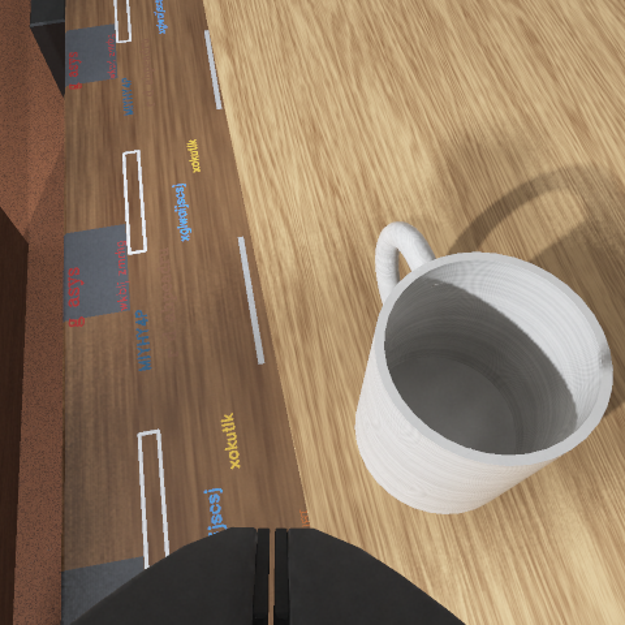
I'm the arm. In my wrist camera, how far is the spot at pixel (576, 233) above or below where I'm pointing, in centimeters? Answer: up: 4.7
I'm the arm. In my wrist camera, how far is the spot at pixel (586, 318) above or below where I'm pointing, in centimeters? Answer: up: 2.5
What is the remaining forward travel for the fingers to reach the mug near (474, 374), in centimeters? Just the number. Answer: 16.3
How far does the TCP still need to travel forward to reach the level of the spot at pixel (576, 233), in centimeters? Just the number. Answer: 21.0
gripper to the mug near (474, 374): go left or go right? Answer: right
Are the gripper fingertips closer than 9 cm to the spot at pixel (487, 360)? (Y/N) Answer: N
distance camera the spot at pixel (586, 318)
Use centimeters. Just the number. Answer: 18.1
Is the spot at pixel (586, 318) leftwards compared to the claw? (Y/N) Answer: N
